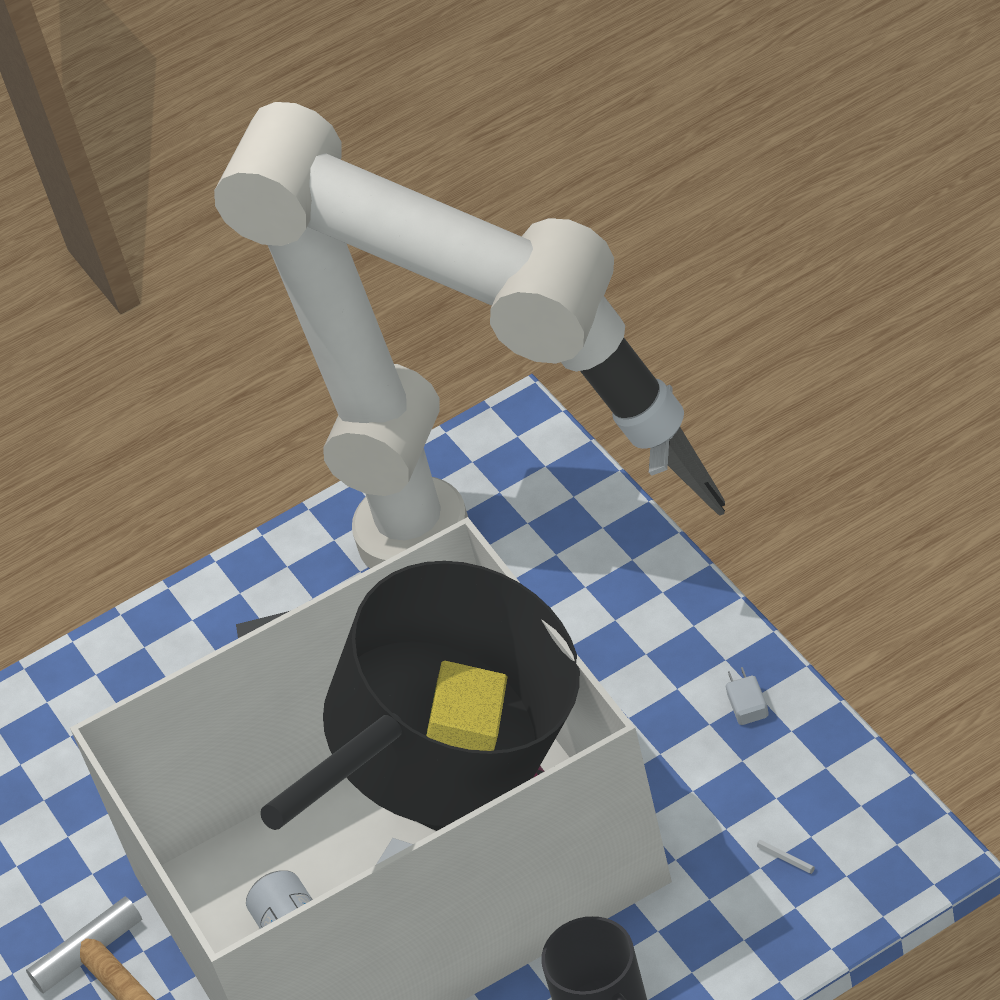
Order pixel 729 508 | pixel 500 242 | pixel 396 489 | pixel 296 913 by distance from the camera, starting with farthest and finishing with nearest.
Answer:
pixel 729 508, pixel 396 489, pixel 500 242, pixel 296 913

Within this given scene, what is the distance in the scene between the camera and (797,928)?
8.895ft

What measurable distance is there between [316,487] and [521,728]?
161.1 cm

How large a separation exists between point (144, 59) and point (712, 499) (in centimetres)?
239.1

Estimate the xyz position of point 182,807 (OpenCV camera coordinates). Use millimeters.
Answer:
(-289, 280, 2847)

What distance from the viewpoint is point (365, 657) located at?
2.752 metres

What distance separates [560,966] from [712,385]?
5.782ft

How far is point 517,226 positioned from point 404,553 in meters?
1.882

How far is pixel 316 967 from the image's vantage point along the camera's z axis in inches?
102.16

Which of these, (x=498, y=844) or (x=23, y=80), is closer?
(x=498, y=844)

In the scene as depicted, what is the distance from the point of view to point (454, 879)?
261.4cm

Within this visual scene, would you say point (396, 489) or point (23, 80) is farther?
point (23, 80)

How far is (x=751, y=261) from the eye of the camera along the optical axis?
4476 mm

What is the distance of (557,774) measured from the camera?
2.597 m

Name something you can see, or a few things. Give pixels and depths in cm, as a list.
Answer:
- sponge (467, 707): 268.9 cm

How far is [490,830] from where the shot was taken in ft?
8.525

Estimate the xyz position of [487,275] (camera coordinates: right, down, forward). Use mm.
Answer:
(-11, -195, 2725)

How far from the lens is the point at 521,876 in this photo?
2.657 meters
